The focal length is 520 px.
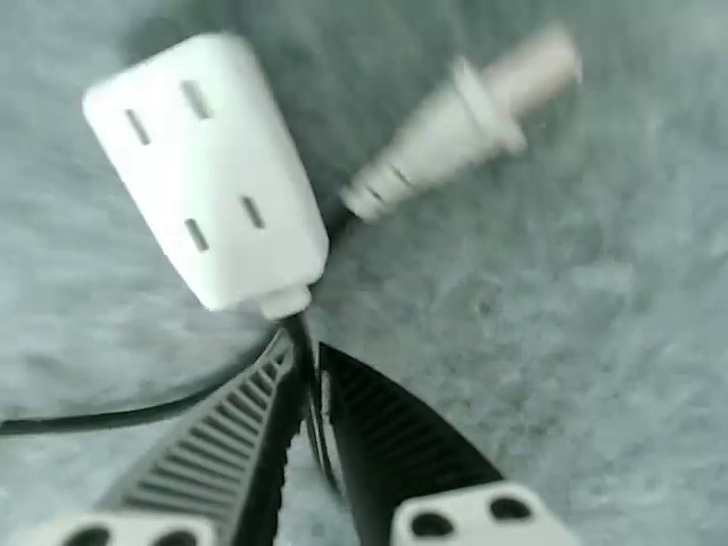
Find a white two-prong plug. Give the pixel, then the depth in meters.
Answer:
[455, 126], 0.095 meters

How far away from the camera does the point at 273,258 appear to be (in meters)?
0.099

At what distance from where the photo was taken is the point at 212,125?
89mm

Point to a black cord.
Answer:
(298, 334)

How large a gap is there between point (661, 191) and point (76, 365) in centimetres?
13.5

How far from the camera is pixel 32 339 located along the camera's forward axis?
121mm

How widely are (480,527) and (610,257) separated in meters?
0.069

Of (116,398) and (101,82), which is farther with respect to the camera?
(116,398)

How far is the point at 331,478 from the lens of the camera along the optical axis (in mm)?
145

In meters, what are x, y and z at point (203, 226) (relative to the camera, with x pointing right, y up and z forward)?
(-0.027, 0.008, 0.095)

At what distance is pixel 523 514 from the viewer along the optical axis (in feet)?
0.231

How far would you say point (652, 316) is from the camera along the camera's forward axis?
4.69 inches

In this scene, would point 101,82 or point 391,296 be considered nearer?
point 101,82

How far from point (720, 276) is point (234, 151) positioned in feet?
0.347

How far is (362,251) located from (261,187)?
28 mm

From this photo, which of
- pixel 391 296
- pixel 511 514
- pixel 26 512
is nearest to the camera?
pixel 511 514

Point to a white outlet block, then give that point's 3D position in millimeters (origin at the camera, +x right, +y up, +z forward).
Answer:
(211, 171), at (-25, 17, 91)

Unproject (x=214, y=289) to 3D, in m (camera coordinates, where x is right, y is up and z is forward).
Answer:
(-0.027, -0.004, 0.102)

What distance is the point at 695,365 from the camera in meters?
0.127

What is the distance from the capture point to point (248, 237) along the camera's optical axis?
96 millimetres
